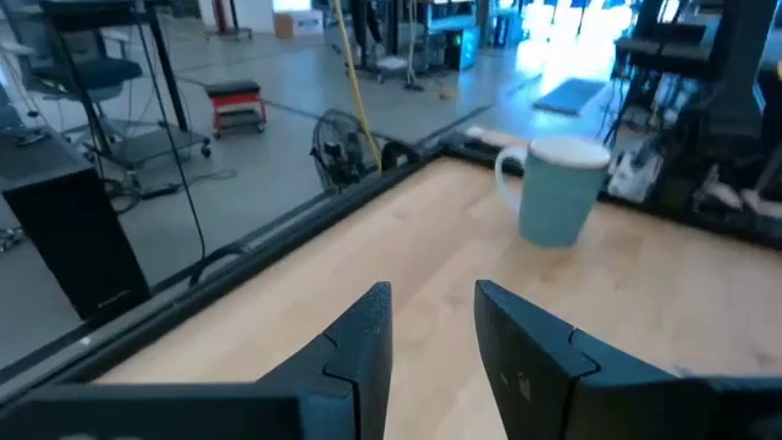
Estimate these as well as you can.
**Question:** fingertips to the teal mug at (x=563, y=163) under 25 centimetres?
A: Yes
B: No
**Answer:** B: No

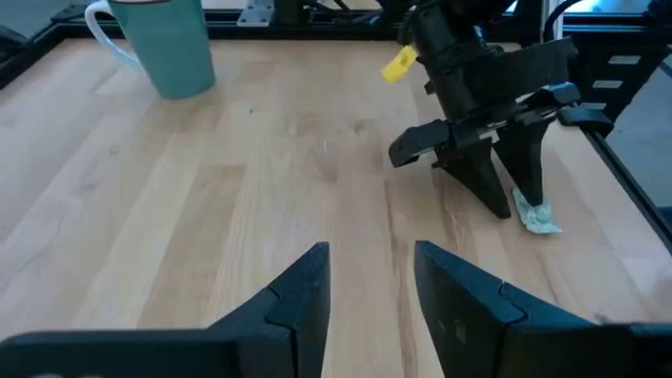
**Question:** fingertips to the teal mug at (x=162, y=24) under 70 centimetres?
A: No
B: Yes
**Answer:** B: Yes

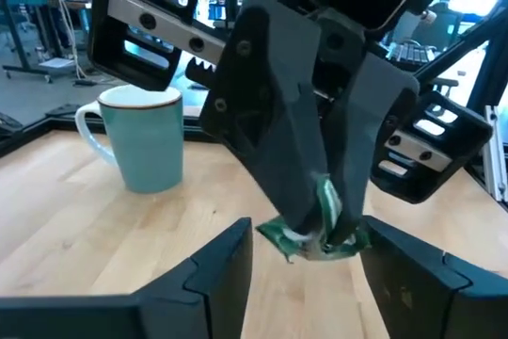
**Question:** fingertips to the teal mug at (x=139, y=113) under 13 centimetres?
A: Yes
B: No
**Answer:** B: No

